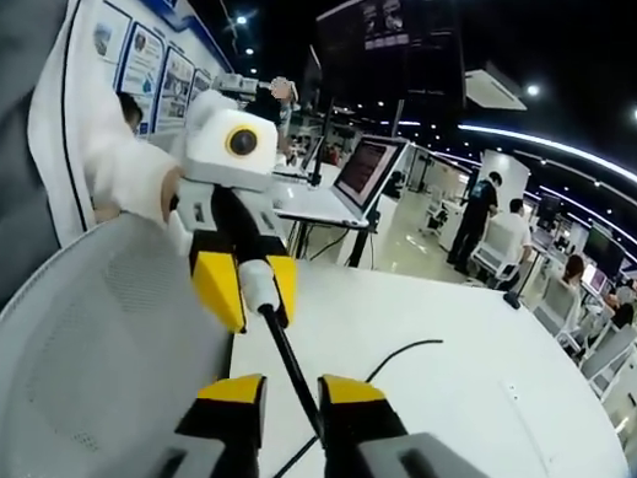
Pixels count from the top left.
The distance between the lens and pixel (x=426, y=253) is 3875 mm.
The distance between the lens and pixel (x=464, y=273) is 3424 mm.
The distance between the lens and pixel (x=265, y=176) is 211 mm.
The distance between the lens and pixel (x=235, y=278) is 135 mm.
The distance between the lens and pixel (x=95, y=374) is 131 mm.
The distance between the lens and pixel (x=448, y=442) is 274 mm.
